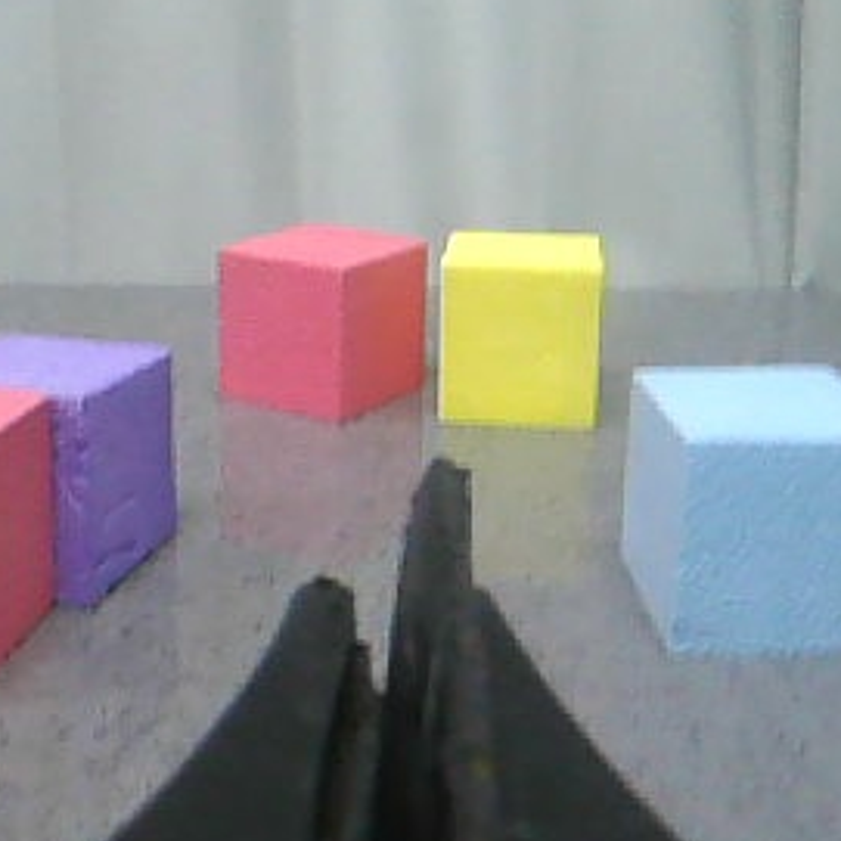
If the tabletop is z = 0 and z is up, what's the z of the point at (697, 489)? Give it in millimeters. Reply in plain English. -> Its height is 46 millimetres.
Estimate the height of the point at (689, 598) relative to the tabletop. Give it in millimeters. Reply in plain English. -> Its height is 16 millimetres.
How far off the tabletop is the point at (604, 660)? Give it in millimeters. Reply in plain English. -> It's 0 millimetres up.
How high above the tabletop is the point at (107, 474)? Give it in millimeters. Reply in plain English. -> It's 35 millimetres up.
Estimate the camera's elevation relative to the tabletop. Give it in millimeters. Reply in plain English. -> The camera is at 184 millimetres.
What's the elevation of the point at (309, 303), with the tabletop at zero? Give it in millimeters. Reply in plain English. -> It's 46 millimetres up.
